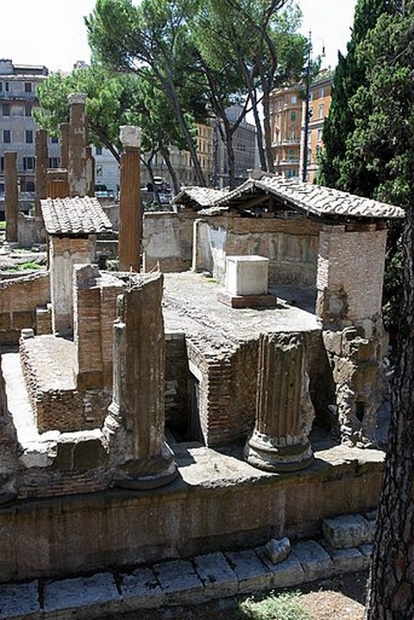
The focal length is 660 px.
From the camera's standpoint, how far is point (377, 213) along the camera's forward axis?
10.3 metres

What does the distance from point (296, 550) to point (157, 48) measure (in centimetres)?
2407

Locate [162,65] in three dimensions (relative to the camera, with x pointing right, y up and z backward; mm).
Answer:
(-1818, 10021, -27018)

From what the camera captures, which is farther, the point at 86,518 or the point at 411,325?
the point at 86,518

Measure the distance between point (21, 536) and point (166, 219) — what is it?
41.5ft

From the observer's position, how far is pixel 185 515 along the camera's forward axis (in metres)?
6.82

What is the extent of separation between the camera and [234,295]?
11252 mm

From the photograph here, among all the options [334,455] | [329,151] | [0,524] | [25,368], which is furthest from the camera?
[329,151]

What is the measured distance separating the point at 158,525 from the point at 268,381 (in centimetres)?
189

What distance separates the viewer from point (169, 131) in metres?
31.0

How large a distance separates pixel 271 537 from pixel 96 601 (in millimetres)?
2078

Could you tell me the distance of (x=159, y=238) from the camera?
18.2 m

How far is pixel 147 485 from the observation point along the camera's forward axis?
21.8 feet

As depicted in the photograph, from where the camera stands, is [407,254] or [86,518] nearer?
[407,254]

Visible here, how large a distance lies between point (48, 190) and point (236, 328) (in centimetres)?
1148

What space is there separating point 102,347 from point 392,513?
5.95 metres

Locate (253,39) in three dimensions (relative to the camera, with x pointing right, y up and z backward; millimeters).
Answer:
(1590, 9374, -22952)

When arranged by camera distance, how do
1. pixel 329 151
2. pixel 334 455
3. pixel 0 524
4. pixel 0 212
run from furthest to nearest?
pixel 0 212
pixel 329 151
pixel 334 455
pixel 0 524

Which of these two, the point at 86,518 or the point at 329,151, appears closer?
the point at 86,518

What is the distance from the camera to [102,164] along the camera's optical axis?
5846 cm

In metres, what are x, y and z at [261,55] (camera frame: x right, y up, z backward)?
(1.90, 8.84, -23.05)

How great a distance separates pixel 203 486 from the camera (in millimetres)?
6829

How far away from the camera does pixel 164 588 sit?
6382 millimetres
